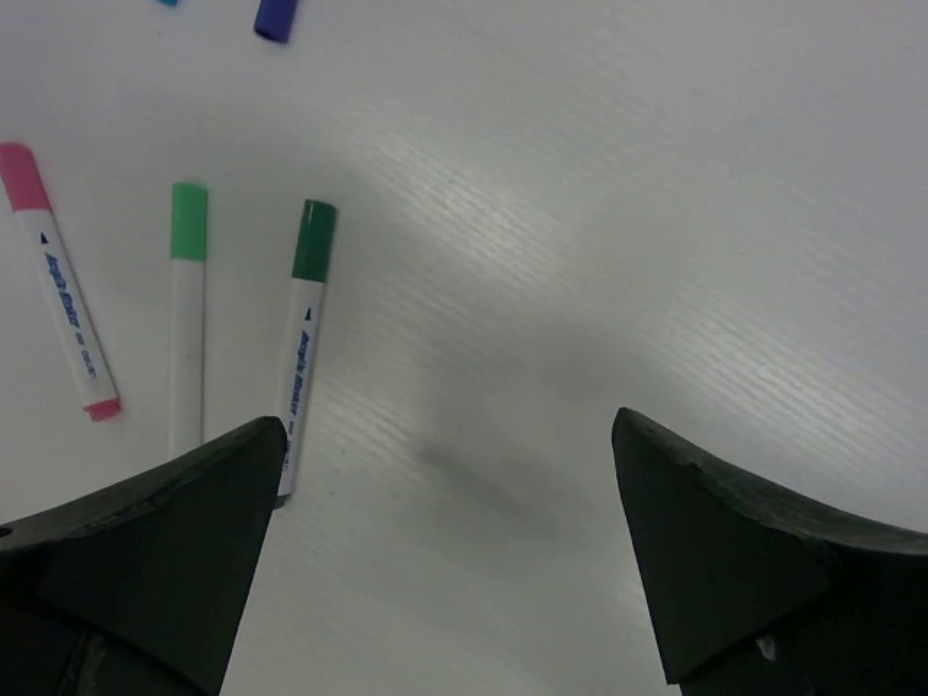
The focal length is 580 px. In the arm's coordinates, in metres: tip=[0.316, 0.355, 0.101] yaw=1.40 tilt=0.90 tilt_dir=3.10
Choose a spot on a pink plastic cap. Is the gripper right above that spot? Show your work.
Pink plastic cap: at (21, 177)
Spot straight below the gripper: (482, 405)
Gap right in the picture ≈ -0.194 m
Gap up in the picture ≈ 0.096 m
Picture right, in the arm's axes = (cos(yaw), sin(yaw)) = (cos(1.40), sin(1.40)) = (0.170, 0.985)
Picture up, in the arm's axes = (-sin(yaw), cos(yaw)) = (-0.985, 0.170)
Move = gap right × picture right + gap up × picture up = -0.194 × (0.170, 0.985) + 0.096 × (-0.985, 0.170) = (-0.128, -0.175) m
Target = tip + move = (0.316, 0.355) + (-0.128, -0.175) = (0.188, 0.180) m
Length of the move = √((-0.128)² + (-0.175)²) = 0.217 m
Lined up (within 0.02 m)? 0.217 ≥ 0.02, so no
